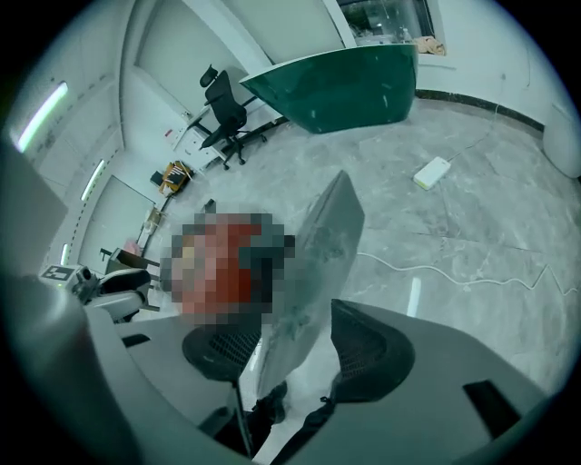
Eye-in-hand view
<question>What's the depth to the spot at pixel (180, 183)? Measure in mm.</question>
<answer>Approximately 2909 millimeters.</answer>
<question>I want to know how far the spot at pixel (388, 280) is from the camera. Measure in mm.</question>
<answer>Approximately 400 millimeters.</answer>
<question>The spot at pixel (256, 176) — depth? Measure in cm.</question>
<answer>Approximately 113.8 centimeters.</answer>
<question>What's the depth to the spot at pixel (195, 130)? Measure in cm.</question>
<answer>Approximately 132.9 centimeters.</answer>
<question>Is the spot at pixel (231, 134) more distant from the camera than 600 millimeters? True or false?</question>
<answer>True.</answer>
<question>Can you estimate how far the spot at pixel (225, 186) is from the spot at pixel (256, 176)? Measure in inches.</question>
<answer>Approximately 20.6 inches.</answer>
